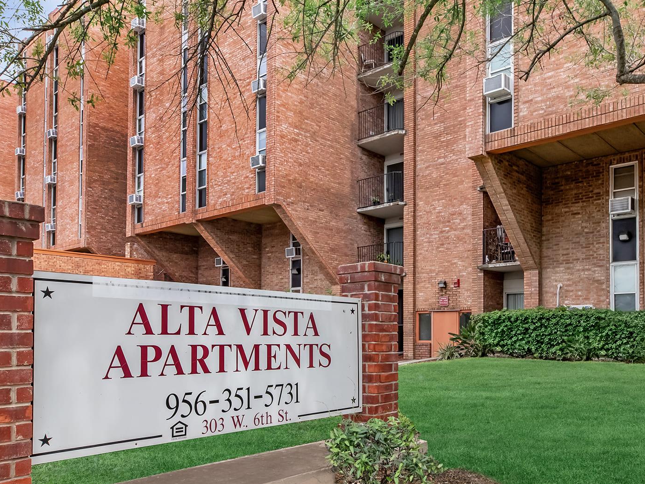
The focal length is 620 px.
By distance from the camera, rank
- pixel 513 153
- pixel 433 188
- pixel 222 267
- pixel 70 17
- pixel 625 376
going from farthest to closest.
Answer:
1. pixel 222 267
2. pixel 433 188
3. pixel 513 153
4. pixel 625 376
5. pixel 70 17

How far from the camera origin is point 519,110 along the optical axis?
53.7 feet

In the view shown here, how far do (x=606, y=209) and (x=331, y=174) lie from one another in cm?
960

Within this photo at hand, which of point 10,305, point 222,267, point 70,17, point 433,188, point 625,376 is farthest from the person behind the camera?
point 222,267

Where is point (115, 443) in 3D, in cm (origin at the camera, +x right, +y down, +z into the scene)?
(-115, 112, 358)

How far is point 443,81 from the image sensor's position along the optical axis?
8.51 m

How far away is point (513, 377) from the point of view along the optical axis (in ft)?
37.7

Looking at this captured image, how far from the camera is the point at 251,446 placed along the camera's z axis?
6621 millimetres

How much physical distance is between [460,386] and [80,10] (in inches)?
316

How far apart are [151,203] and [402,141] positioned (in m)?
11.0

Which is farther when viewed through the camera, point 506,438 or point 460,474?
point 506,438

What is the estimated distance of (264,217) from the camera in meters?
24.2

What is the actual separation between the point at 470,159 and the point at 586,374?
27.8 ft

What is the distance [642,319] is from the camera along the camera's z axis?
1448 centimetres

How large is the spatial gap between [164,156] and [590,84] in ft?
55.5

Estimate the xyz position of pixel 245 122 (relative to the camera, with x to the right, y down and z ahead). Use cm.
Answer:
(-267, -422, 2208)

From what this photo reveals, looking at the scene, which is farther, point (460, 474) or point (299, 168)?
point (299, 168)

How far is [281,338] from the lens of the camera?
177 inches

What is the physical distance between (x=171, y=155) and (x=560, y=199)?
49.8ft

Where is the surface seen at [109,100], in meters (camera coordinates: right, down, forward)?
(-10.58, -7.06, 31.72)

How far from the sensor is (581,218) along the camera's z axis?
56.7 feet

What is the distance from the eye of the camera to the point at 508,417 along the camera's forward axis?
7.54 meters

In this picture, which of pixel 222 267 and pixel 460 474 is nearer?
pixel 460 474
